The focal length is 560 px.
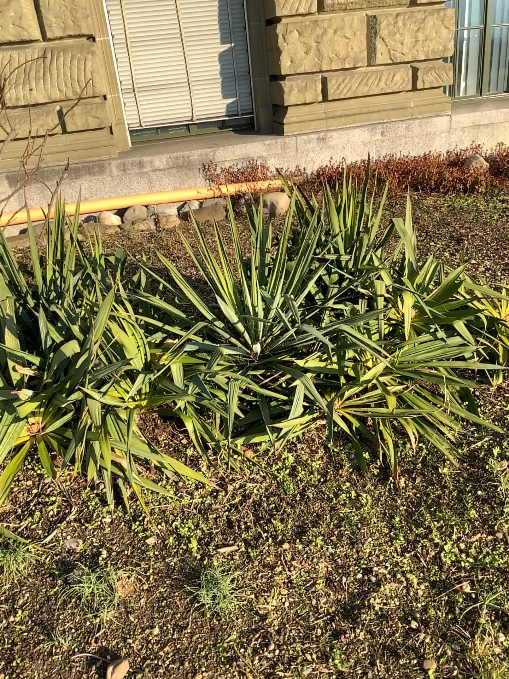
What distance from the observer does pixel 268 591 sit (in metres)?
1.63

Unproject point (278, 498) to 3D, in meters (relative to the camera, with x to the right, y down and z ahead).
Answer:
(0.09, 0.58, 1.97)

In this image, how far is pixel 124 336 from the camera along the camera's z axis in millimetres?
2039

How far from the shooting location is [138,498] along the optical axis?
194 cm

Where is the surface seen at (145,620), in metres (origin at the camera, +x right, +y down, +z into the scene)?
(-0.30, 0.80, 1.55)

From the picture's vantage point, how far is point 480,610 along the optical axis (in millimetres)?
1552

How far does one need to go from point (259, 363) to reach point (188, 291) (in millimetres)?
477

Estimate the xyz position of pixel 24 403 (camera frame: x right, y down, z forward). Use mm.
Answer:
(-817, 253, 2002)

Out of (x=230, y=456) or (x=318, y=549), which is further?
(x=230, y=456)

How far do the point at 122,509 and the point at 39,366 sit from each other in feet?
1.99

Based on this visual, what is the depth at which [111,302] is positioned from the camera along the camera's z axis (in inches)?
81.5

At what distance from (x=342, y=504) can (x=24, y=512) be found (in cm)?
108

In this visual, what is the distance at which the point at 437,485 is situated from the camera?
1.98m

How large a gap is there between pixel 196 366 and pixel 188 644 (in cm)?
97

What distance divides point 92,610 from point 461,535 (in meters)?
1.14

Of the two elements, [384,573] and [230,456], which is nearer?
[384,573]

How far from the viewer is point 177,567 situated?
171cm

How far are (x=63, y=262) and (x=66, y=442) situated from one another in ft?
2.30

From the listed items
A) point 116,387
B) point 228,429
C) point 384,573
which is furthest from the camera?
point 228,429

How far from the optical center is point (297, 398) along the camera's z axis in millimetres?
2104

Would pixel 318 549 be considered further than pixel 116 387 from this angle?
No

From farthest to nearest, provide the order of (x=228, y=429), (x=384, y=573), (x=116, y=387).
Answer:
(x=228, y=429) → (x=116, y=387) → (x=384, y=573)

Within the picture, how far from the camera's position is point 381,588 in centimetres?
163
